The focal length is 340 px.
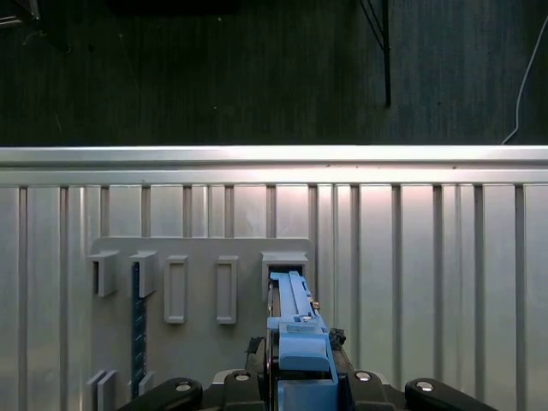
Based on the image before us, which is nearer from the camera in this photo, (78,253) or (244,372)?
(244,372)

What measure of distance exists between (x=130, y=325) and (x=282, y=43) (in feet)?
3.565

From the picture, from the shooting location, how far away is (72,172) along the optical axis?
0.320m

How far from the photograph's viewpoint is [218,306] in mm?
305

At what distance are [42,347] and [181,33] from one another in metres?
1.107

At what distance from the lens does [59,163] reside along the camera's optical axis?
321 millimetres

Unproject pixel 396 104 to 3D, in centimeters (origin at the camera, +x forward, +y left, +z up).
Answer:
(115.3, -41.7, 35.8)

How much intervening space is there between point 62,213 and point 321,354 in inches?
11.86

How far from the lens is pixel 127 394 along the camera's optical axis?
1.007ft

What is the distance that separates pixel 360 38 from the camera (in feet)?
3.783

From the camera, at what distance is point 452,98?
115.9cm

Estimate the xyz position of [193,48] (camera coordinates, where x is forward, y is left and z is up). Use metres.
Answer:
(1.145, 0.273, 0.548)

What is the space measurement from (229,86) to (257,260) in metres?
0.963

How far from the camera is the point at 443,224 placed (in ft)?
1.060

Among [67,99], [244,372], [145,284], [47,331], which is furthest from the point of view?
[67,99]

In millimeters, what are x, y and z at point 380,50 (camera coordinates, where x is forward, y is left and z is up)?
(1154, -365, 544)

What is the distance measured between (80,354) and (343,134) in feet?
3.305

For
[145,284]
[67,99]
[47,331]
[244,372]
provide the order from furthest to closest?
[67,99], [47,331], [145,284], [244,372]

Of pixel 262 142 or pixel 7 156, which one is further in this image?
pixel 262 142

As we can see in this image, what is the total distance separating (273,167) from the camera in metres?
0.323

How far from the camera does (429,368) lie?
1.052 ft

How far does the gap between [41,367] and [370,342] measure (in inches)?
12.35

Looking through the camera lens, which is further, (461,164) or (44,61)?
(44,61)
